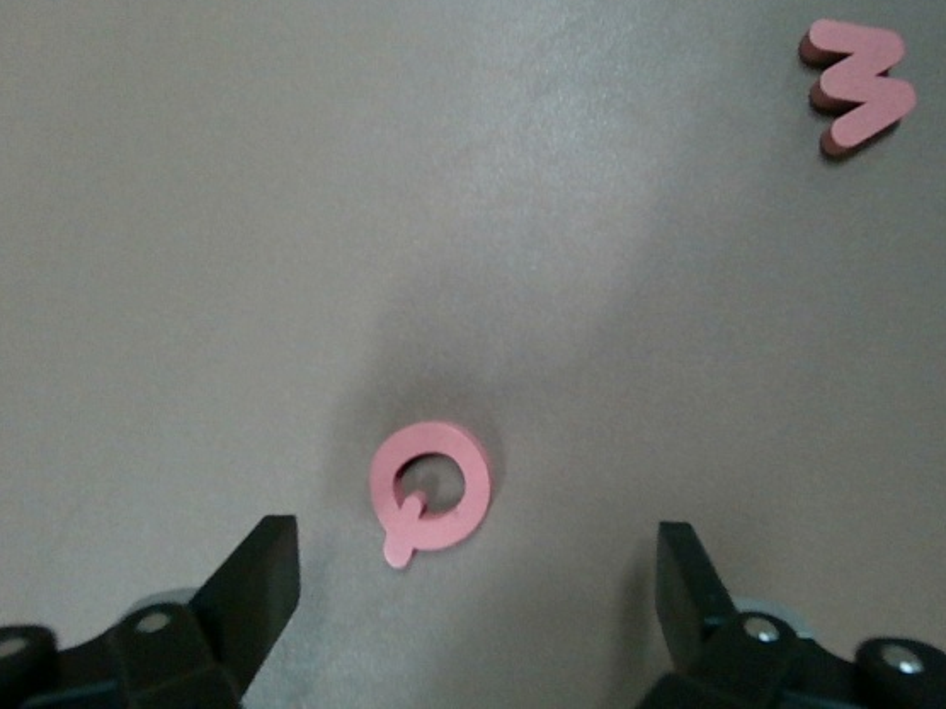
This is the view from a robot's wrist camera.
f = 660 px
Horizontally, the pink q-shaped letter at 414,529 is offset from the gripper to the left.
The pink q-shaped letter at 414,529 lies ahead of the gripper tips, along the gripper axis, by 0.8cm.
